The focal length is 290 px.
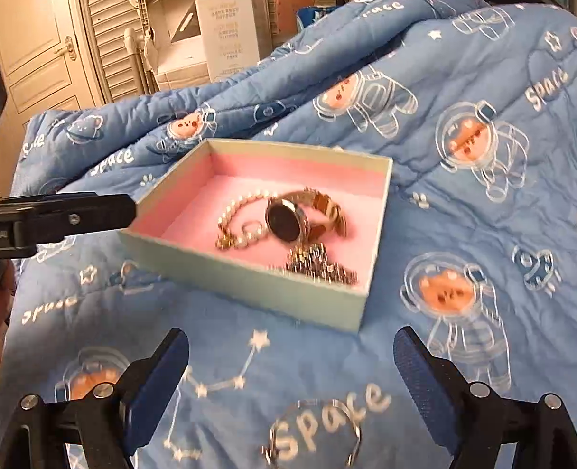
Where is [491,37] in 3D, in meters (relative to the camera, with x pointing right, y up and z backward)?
(0.201, 0.202, -0.188)

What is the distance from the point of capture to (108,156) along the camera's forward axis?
1.130 ft

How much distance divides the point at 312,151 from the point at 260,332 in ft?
0.567

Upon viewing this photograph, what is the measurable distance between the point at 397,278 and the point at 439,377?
141 millimetres

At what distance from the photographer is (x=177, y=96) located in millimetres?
357

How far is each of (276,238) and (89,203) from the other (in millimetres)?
155

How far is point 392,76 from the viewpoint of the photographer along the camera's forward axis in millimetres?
247

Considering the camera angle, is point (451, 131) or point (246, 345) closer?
point (246, 345)

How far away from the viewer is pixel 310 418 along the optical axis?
142 millimetres

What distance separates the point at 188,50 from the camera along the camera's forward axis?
1.064 m

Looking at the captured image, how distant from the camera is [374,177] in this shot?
0.865ft

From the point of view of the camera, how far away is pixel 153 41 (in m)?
0.955

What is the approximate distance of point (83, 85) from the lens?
147.5 cm

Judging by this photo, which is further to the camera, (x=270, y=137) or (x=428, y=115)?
(x=270, y=137)

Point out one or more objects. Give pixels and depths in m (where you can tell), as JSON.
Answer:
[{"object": "shuttered door", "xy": [110, 14]}, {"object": "thin bangle", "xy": [314, 441]}, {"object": "pearl bracelet", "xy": [235, 205]}, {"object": "watch", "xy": [285, 223], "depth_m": 0.234}, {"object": "silver chain", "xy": [318, 266]}]

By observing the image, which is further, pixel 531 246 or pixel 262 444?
pixel 531 246

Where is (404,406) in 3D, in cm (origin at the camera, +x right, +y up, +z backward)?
(6.8, -10.0, -14.0)

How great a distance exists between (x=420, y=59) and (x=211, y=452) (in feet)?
1.178
